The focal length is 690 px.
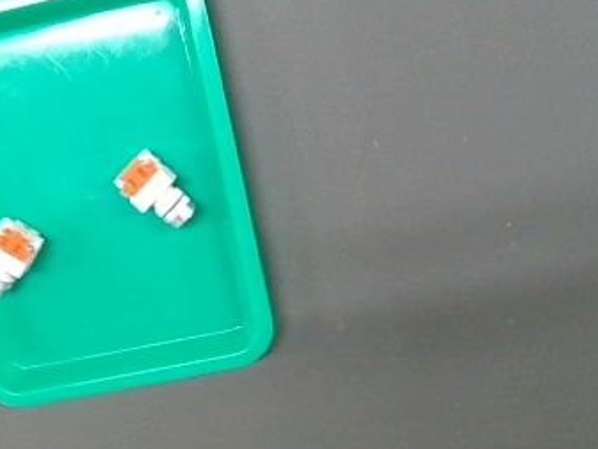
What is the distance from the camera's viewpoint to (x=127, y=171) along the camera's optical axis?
1.785ft

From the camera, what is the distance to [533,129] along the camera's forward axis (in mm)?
581

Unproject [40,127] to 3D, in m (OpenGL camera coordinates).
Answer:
(-0.215, 0.080, -0.559)

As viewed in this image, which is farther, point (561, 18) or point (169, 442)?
point (169, 442)

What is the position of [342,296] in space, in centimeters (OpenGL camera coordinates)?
(3.7, -6.3, -60.2)

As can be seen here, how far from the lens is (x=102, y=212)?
1.890 ft

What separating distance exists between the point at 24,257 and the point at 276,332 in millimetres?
225

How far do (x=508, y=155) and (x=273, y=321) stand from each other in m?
0.237

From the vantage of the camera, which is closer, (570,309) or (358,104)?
(358,104)

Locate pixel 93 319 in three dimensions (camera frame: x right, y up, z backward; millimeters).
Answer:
(-182, -84, -595)

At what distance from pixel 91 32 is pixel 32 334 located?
26.5 centimetres

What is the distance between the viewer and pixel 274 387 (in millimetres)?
617

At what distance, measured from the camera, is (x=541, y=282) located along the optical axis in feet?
1.996

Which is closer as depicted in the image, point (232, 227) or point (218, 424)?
point (232, 227)

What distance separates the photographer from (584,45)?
0.569 metres

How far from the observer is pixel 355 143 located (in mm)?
576

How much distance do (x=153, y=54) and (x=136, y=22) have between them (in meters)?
0.028

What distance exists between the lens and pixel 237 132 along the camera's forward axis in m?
0.569

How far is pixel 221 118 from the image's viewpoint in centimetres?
53.8

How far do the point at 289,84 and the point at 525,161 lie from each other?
0.205 meters

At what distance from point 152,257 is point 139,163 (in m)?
0.088
